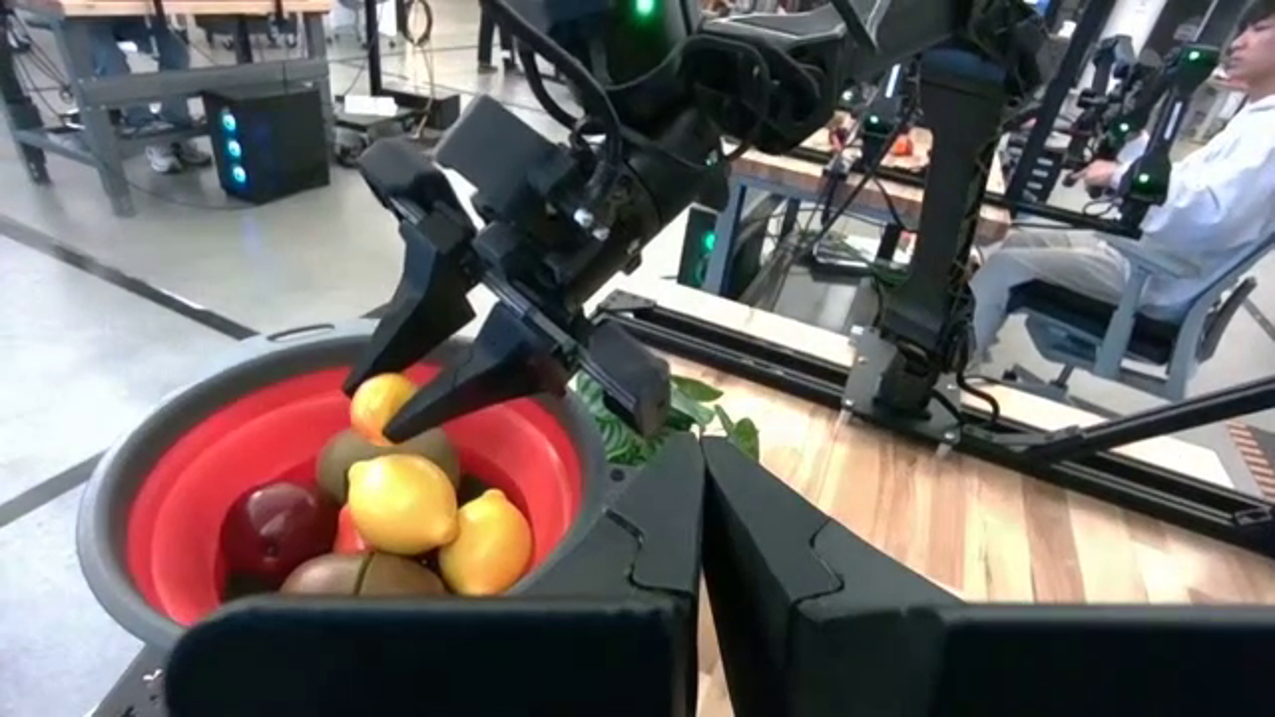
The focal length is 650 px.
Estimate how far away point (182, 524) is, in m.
0.265
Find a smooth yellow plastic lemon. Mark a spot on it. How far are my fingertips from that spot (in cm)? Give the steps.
Where the fingertips would meet: at (701, 477), depth ≈ 11.0 cm
Smooth yellow plastic lemon: at (401, 486), depth ≈ 27.6 cm
Ahead = object depth − fingertip depth = 27.6 − 11.0 = 16.6 cm
Right of the fingertips ≈ -11.3 cm
Down from the fingertips ≈ 3.4 cm
Distance = √(ahead² + right² + down²) = √(16.6² + (-11.3)² + 3.4²) = 20.4 cm
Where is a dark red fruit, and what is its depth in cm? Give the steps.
Location: (281, 518)
Edge pixels: (228, 515), (329, 550)
Size in the image = √((329 − 228)² + (550 − 515)²) = 107 px
Physical size ≈ 4.6 cm
Depth = focal length × physical size ÷ size in the image = 650 × 4.6 ÷ 107 = 27.9 cm
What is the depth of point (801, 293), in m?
2.692
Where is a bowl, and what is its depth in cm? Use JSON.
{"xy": [236, 435], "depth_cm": 30.4}
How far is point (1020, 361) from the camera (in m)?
2.453
